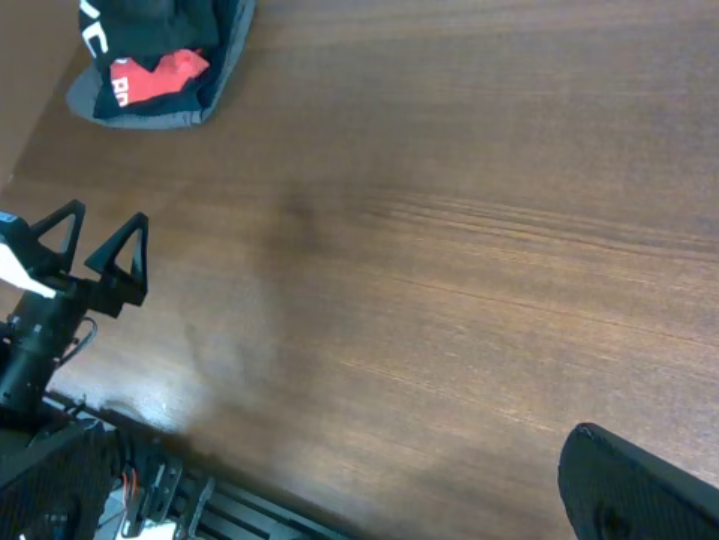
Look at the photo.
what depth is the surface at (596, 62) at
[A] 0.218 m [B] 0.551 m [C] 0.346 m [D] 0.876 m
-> B
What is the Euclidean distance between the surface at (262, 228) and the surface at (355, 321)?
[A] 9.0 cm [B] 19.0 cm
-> B
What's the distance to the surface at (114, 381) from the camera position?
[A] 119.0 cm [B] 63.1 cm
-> B
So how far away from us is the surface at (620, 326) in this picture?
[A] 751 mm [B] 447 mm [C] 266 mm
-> B
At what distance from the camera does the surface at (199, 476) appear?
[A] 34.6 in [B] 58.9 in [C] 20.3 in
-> C
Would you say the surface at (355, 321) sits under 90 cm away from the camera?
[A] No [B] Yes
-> B
